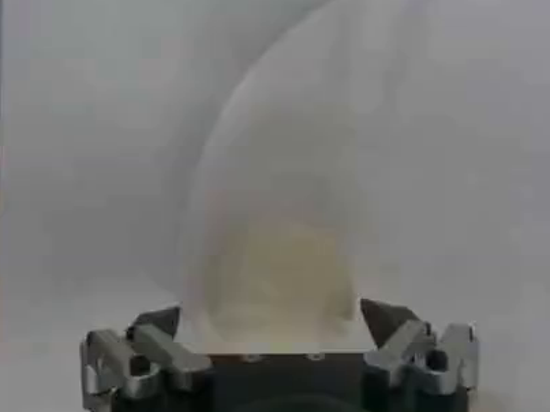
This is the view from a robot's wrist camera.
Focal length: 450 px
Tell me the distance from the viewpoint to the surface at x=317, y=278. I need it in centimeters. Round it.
25 cm.
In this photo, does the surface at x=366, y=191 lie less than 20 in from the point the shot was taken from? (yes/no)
Yes.
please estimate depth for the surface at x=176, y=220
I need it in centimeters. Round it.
24 cm.
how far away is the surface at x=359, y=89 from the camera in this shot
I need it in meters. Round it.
0.25 m.
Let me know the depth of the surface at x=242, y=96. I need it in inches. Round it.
9 in.
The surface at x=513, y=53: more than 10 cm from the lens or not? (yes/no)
Yes.
